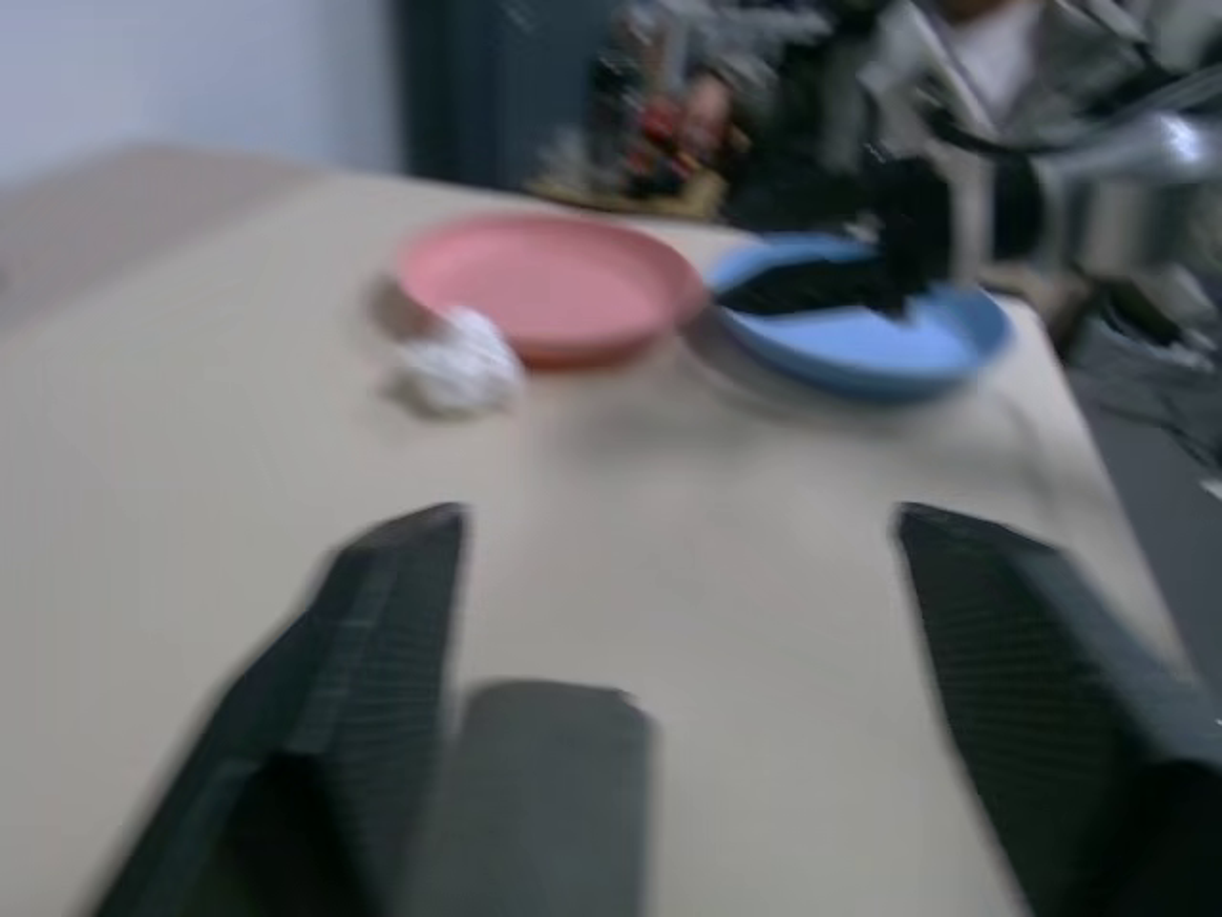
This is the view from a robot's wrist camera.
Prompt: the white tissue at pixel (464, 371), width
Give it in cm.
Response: Approx. 5.2 cm.

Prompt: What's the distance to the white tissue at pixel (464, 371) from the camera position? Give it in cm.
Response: Approx. 38.2 cm.

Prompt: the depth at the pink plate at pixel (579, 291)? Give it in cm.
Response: Approx. 50.7 cm.

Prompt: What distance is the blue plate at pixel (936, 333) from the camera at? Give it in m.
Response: Approx. 0.498 m.

